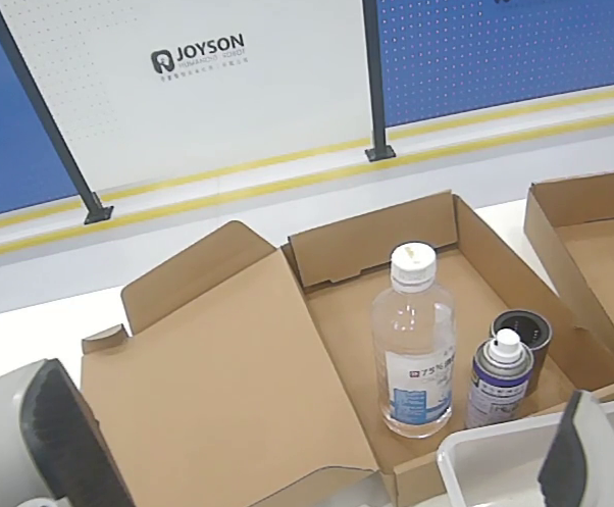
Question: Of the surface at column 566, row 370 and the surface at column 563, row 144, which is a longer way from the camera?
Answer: I'd go with the surface at column 563, row 144.

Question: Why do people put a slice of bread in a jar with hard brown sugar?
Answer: To soften the sugar

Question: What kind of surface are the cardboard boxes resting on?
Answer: They are resting on a white tabletop.

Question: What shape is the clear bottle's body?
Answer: It is a cylinder that narrows at the top.

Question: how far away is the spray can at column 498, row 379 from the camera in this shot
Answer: Looks like 0.35 m.

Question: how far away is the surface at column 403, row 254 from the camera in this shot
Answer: Roughly 0.34 m.

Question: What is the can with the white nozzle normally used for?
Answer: It is normally used for spraying out its contents when the nozzle is pressed.

